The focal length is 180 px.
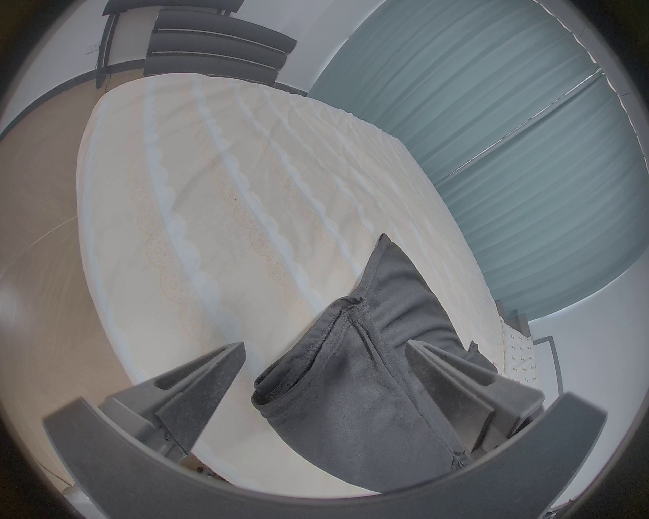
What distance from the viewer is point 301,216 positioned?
0.639ft

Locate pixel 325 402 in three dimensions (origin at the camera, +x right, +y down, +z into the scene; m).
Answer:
(0.001, 0.116, 0.119)

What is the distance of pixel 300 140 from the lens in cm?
27.2

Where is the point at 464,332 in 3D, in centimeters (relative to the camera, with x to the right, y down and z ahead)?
(37.3, 19.4, 36.7)

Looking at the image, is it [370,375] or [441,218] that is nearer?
[370,375]

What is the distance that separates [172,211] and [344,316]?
0.181 m

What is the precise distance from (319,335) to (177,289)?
4.58 inches

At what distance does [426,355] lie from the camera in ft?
0.233

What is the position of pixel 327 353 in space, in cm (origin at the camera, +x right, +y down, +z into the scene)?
(0.3, 8.1, 13.9)

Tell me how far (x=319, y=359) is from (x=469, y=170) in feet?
5.480

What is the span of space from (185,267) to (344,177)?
273 mm

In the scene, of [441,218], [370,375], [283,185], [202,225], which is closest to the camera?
[202,225]

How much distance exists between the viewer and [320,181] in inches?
9.67

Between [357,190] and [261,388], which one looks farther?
[357,190]

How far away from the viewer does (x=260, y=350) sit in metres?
0.118

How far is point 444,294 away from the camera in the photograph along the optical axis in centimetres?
36.0

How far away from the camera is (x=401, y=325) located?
0.211m

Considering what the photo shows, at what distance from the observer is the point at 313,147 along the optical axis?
0.286 metres

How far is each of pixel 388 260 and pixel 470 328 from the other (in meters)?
0.426

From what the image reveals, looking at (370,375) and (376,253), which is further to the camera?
(376,253)

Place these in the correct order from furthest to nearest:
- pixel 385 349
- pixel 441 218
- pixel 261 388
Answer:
pixel 441 218 > pixel 385 349 > pixel 261 388

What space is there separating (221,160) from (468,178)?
165.4 cm

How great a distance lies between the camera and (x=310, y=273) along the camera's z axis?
0.567ft
